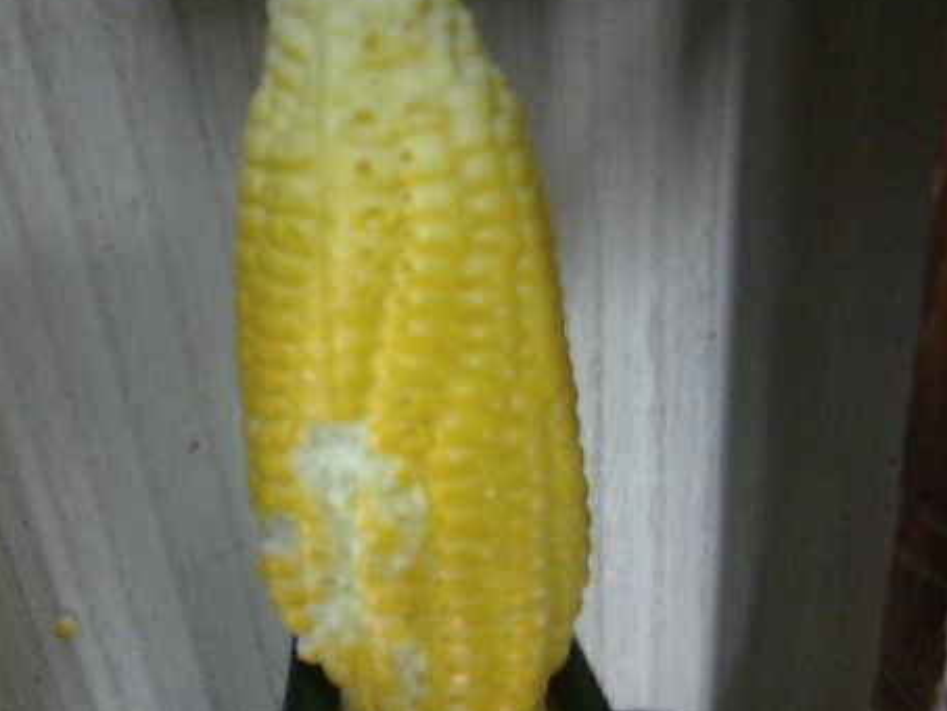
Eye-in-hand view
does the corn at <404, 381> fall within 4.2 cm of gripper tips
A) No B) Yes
A) No
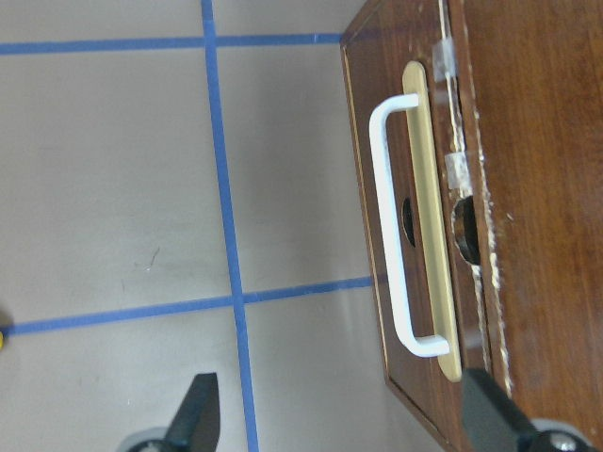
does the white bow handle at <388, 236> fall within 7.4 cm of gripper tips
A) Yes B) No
B) No
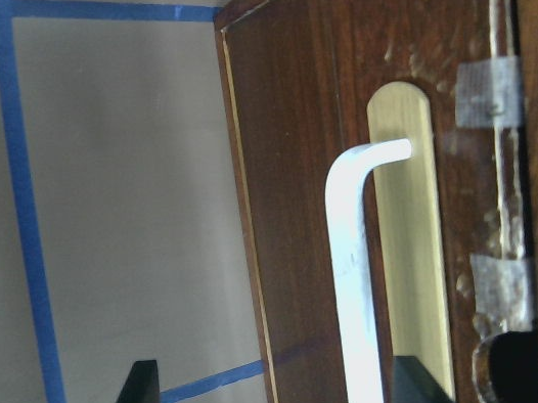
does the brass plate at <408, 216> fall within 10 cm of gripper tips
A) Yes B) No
A) Yes
